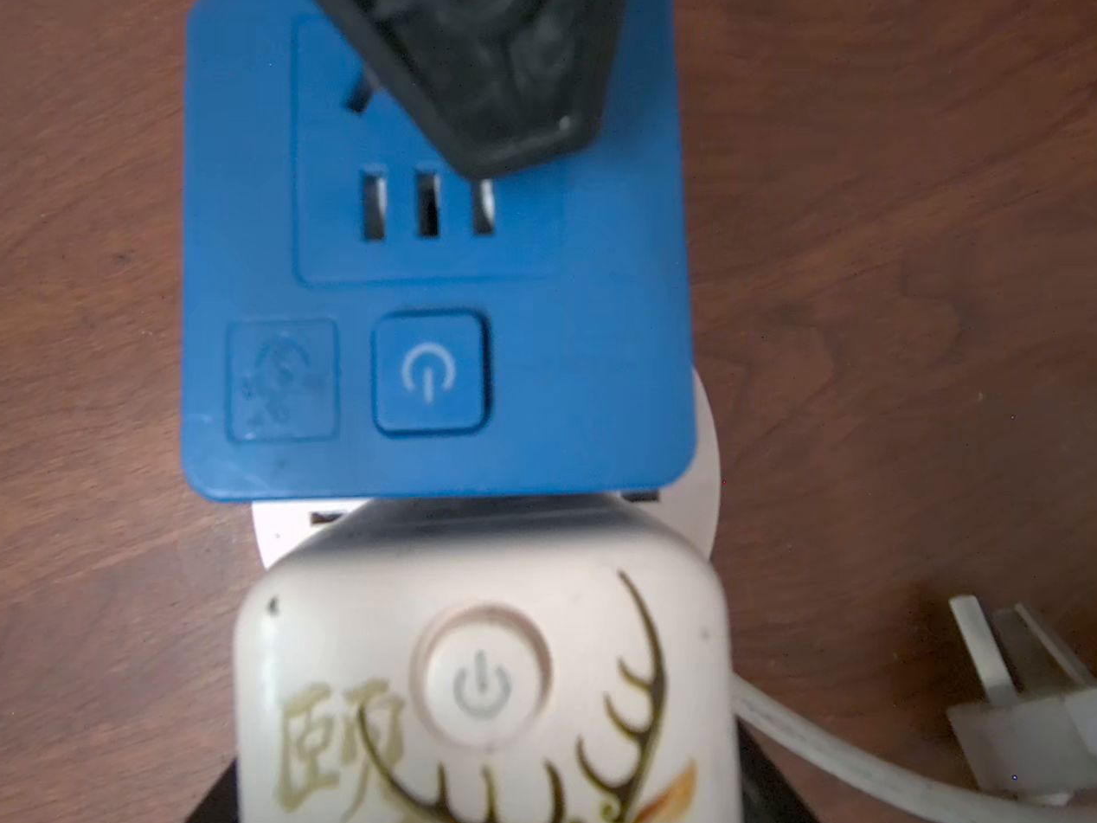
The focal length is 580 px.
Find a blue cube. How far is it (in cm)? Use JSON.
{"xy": [440, 355], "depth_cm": 7.0}
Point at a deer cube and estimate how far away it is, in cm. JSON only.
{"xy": [484, 697], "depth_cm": 6.0}
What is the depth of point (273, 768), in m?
0.060
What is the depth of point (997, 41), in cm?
14.7
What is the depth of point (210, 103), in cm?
7.8
